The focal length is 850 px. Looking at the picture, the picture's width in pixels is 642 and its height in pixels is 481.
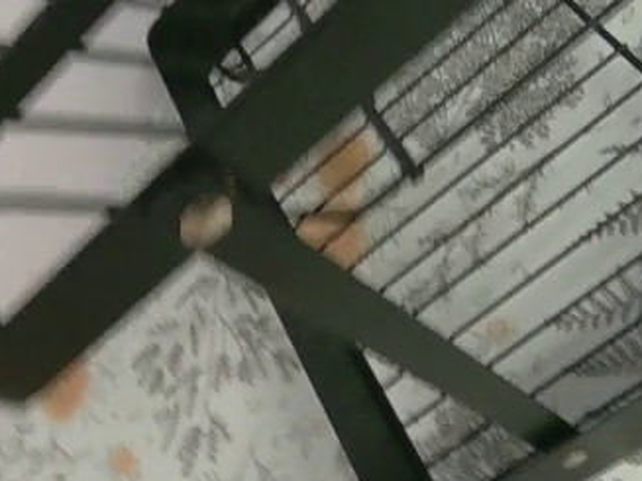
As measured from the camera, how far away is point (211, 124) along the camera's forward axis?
11.4 centimetres

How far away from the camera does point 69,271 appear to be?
121 mm

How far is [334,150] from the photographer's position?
0.42m

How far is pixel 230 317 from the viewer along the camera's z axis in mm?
423

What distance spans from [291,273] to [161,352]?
315 millimetres

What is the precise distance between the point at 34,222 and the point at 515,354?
27.0 cm

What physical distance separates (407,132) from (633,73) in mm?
97

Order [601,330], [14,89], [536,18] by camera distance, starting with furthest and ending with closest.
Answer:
[536,18]
[601,330]
[14,89]

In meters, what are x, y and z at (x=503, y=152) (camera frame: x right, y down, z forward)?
(0.076, -0.038, 0.375)

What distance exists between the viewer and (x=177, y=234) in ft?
0.40

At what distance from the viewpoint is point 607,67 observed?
0.36m

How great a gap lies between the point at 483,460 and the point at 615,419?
8.8 centimetres

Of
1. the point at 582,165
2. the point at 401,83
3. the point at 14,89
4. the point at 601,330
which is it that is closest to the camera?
the point at 14,89

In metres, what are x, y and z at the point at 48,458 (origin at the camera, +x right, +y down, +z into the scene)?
(-0.152, 0.121, 0.457)

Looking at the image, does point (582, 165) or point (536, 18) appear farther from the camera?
point (536, 18)

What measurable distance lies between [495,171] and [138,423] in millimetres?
216

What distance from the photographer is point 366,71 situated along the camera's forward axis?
0.380ft

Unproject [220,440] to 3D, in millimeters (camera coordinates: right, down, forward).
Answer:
(-48, 95, 402)

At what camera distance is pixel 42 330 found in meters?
0.13

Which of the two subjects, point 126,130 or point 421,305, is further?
point 126,130

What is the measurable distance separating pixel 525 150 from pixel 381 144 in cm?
6.7

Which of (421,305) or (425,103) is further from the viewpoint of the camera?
(425,103)

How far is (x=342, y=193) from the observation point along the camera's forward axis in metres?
0.41
